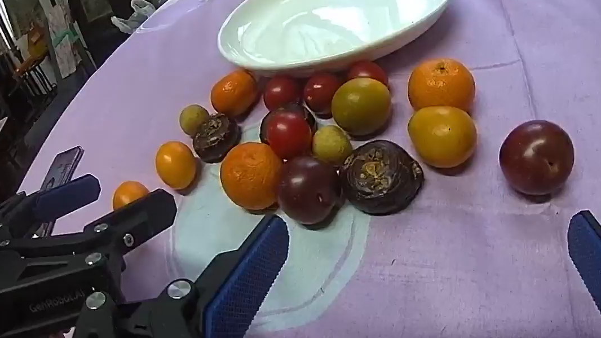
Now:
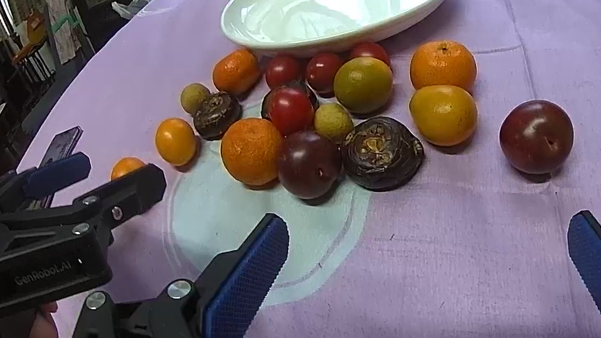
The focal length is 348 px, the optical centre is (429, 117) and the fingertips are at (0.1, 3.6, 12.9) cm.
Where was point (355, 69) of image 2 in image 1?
[353, 91]
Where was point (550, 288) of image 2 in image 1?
[551, 309]
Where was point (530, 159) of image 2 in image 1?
[531, 181]
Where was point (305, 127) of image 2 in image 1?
[304, 152]
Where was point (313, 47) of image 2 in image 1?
[311, 68]
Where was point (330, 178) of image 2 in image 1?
[329, 203]
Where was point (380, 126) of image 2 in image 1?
[378, 150]
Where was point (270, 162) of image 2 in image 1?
[270, 187]
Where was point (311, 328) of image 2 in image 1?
out of view
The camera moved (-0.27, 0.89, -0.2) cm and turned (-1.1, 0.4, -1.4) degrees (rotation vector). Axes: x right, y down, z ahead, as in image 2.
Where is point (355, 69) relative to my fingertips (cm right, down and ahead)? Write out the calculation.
In image 1: (353, 91)
Lens distortion: too large to triangulate
Depth ≈ 22.4 cm
Right of the camera ≈ -4.9 cm
Down from the camera ≈ -3.2 cm
From the fingertips = (right, down, depth) - fingertips = (-4.9, -3.2, 22.4) - (0.1, 3.6, 12.9) = (-5.0, -6.8, 9.5) cm
Between the fingers? no
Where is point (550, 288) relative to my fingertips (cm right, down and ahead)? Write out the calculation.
In image 1: (551, 309)
Lens distortion: too large to triangulate
Depth ≈ 14.4 cm
Right of the camera ≈ 5.7 cm
Down from the camera ≈ 8.1 cm
From the fingertips = (right, down, depth) - fingertips = (5.7, 8.1, 14.4) - (0.1, 3.6, 12.9) = (5.6, 4.5, 1.5) cm
Between the fingers? no
